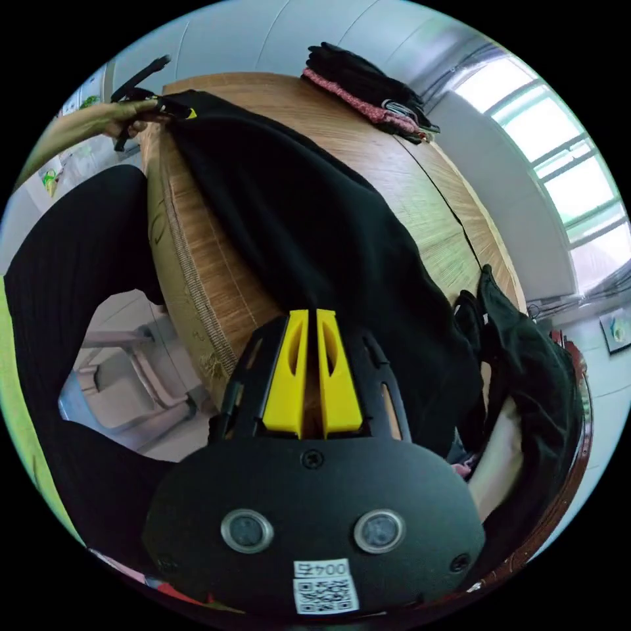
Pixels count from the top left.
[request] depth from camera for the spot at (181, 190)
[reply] 171 mm
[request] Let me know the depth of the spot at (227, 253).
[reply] 185 mm
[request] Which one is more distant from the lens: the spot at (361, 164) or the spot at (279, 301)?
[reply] The spot at (361, 164)
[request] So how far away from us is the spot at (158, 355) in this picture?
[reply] 529 mm
